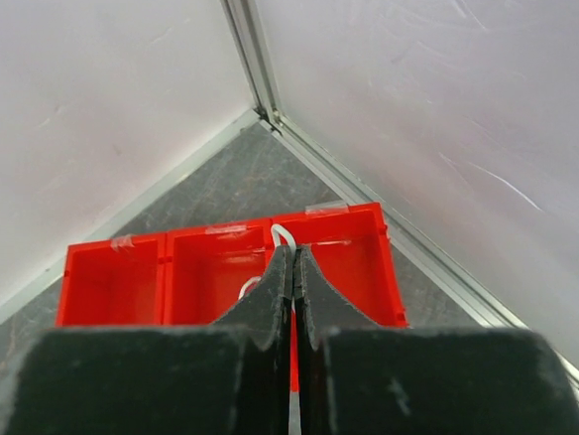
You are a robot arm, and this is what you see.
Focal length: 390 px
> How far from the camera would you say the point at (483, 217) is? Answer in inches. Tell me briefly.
About 14.7 inches.
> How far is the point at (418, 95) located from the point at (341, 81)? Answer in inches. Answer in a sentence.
That's roughly 4.4 inches.
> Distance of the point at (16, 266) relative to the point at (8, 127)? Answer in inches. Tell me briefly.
Close to 8.2 inches.
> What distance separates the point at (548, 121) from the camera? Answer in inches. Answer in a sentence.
I'd say 9.5 inches.
